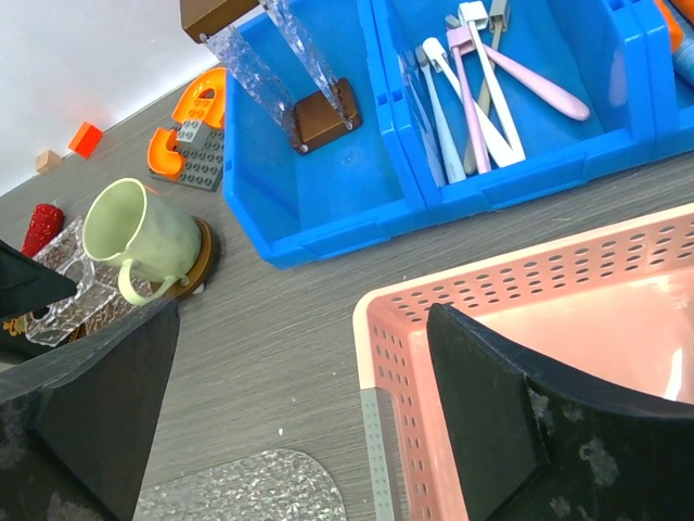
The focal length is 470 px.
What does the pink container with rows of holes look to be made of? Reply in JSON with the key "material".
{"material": "plastic"}

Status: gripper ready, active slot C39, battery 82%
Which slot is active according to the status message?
The active slot is C39.

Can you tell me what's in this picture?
A gripper's dark jaws are over a grey wood-grain surface with blue bins holding toothbrushes and other items, a pink perforated basket, a green mug and some toy bricks.

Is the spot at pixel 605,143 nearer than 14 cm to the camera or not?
no

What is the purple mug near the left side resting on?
The mug is light green, and it's on a round brown base.

